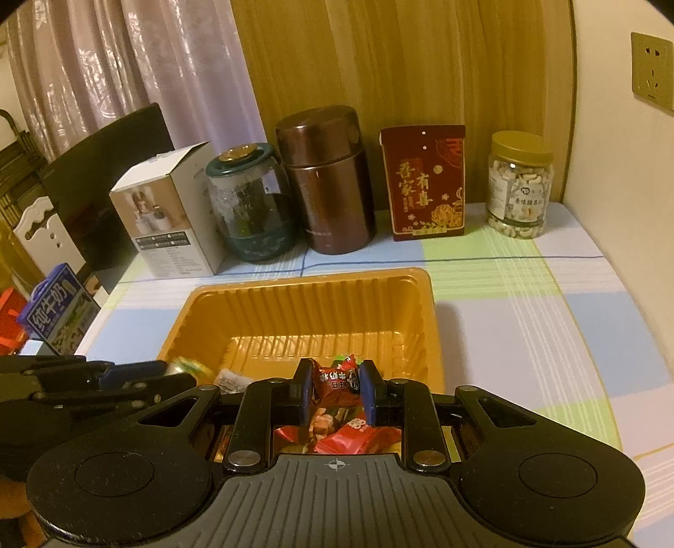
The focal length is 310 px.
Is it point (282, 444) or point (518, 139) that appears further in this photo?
point (518, 139)

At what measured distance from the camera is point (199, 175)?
413 mm

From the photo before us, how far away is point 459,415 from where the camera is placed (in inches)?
3.17

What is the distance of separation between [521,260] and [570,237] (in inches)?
4.80

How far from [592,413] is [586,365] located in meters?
0.057

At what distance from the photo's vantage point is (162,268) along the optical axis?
471 mm

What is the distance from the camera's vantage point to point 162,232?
41.5 cm

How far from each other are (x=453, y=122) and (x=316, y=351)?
0.376m

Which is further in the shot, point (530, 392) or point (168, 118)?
point (168, 118)

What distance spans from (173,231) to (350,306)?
0.286m

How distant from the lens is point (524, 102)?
35.2 centimetres

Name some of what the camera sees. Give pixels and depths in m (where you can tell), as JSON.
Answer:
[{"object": "orange tray", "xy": [294, 295], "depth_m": 0.329}, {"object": "red candy wrapper", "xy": [339, 375]}]

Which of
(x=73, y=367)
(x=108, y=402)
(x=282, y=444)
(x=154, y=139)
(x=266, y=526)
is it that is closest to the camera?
(x=266, y=526)

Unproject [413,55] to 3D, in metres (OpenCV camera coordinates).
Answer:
(0.105, -0.325, 0.334)

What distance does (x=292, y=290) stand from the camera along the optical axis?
327 millimetres

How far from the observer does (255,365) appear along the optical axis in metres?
0.337

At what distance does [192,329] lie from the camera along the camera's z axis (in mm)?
328

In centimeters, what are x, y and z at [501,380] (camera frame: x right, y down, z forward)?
(15.9, 8.5, 26.7)
